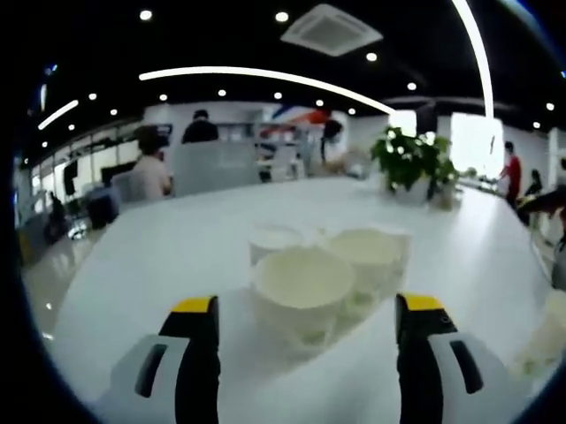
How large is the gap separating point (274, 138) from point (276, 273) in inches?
214.12

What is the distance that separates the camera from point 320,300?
114 mm

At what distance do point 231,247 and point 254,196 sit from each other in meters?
0.416

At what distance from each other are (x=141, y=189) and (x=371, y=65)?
438.2 cm

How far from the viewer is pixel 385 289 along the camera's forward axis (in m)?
0.206

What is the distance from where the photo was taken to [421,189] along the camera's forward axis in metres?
0.613

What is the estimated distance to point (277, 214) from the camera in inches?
20.28

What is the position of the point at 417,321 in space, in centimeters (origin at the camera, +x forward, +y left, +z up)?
(7.8, -6.4, -5.7)

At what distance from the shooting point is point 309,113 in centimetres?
545.0

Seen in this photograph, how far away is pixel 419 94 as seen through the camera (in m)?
3.336

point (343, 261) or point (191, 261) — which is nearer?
point (343, 261)

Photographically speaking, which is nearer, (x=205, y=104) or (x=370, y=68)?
(x=370, y=68)

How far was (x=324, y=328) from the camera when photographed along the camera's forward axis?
0.123 metres

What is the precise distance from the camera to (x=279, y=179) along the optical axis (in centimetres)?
265.2

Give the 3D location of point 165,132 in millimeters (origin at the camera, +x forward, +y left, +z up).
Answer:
(1987, 1959, 1215)

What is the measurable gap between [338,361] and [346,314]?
1.94 inches

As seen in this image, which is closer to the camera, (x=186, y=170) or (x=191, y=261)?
(x=191, y=261)

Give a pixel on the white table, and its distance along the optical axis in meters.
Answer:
[159,256], 0.280 meters
